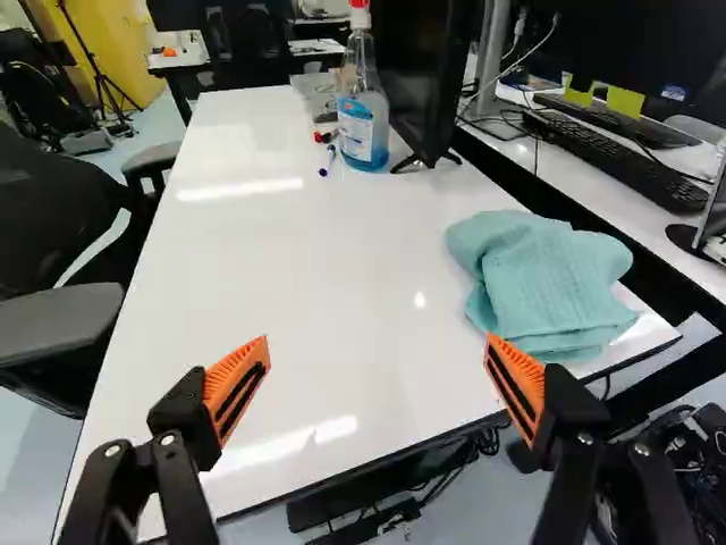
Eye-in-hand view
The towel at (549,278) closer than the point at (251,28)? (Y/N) Y.
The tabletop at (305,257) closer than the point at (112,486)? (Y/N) N.
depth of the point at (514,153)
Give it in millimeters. Close to 594 mm.
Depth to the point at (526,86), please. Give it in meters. That's 0.957 m.
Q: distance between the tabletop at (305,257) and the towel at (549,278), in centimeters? Around 29.5 cm.
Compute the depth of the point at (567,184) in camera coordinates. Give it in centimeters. I'd say 50.8 cm.
